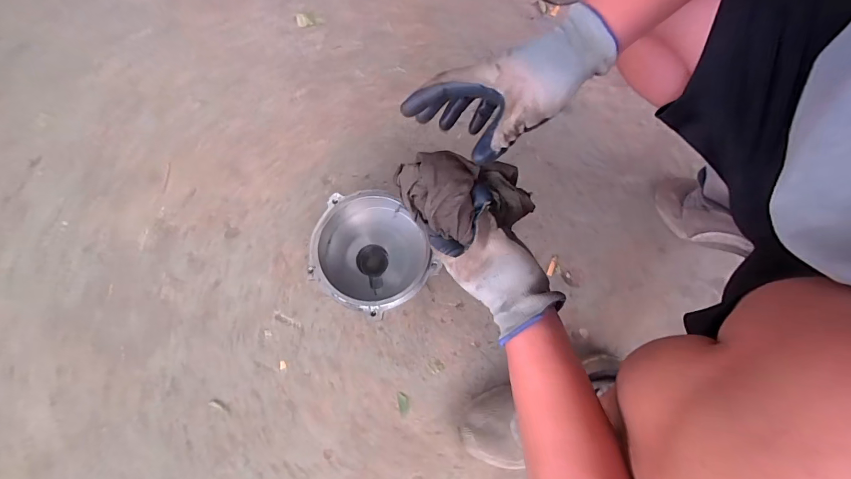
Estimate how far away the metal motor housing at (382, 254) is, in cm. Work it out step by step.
Edge pixels: (327, 201), (421, 288)
Actual size ~ 22.2 cm
Apparent size = sqrt((421 - 327)**2 + (288 - 201)**2) = 128 px
Focal length ~ 370 px
Distance from the camera = focal length * actual size / apparent size = 370 * 22.2 / 128 = 64.2 cm
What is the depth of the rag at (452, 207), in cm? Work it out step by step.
Edge pixels: (393, 178), (534, 208)
Actual size ~ 15.1 cm
Apparent size = sqrt((534 - 393)**2 + (208 - 178)**2) = 144 px
Distance from the camera = focal length * actual size / apparent size = 370 * 15.1 / 144 = 38.8 cm
